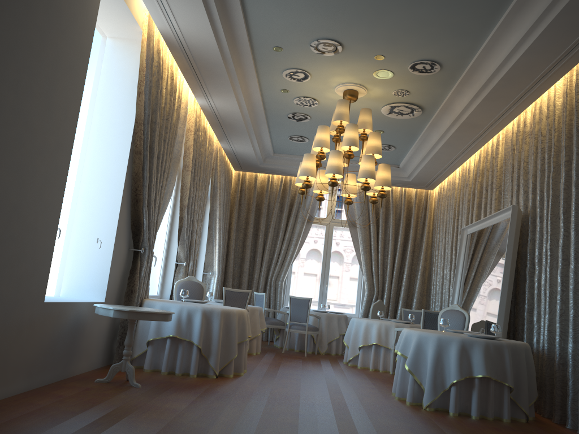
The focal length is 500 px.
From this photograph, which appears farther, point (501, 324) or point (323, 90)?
point (323, 90)

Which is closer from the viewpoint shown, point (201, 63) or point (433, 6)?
point (433, 6)

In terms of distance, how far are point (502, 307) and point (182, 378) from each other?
164 inches

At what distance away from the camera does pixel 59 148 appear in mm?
4466

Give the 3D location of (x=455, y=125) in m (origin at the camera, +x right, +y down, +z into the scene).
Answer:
(2.71, -1.49, 8.19)

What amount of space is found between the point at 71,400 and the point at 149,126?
3.36 metres

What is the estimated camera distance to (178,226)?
28.4ft

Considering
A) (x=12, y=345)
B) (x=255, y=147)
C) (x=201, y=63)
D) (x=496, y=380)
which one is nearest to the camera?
(x=12, y=345)

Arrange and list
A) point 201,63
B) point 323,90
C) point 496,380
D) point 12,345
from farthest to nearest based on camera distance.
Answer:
1. point 323,90
2. point 201,63
3. point 496,380
4. point 12,345

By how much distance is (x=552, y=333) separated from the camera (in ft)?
19.6

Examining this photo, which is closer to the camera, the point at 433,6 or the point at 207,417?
the point at 207,417

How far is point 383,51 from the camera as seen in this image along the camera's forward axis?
6496mm

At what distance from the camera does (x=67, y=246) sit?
5953 millimetres

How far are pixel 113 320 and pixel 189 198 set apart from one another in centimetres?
298

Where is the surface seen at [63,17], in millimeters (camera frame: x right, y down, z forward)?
(-1946, -1717, 4319)

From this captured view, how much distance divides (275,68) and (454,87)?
2.61 m

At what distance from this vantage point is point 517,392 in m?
5.50

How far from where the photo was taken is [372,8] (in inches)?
221

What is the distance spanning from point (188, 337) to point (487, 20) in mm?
5024

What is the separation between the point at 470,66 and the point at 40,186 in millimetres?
5309

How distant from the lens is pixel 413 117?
27.8 feet

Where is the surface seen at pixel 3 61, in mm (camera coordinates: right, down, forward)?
(-2043, -1113, 3584)

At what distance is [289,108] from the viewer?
8.79 metres
